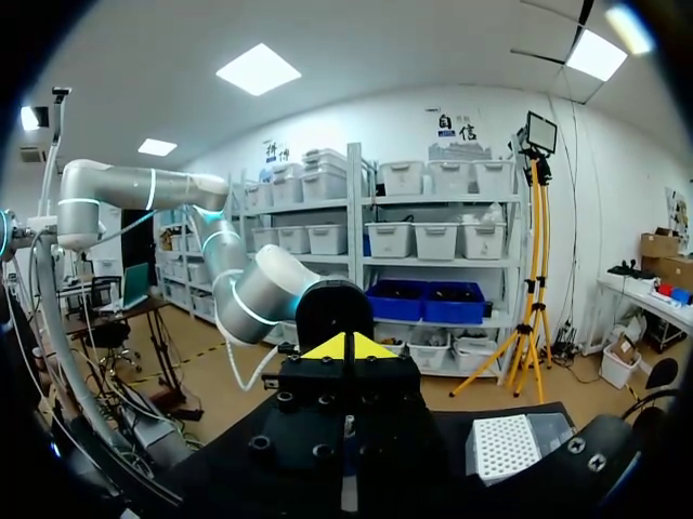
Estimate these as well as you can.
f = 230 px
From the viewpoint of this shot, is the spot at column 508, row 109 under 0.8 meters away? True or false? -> false
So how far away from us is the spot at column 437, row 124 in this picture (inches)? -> ~70.5 inches
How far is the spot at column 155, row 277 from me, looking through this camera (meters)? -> ~3.180 meters
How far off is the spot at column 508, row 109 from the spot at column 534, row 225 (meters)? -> ~1.393 meters
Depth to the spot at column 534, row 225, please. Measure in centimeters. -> ~101.0 centimeters
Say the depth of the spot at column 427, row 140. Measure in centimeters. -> ~184.8 centimeters
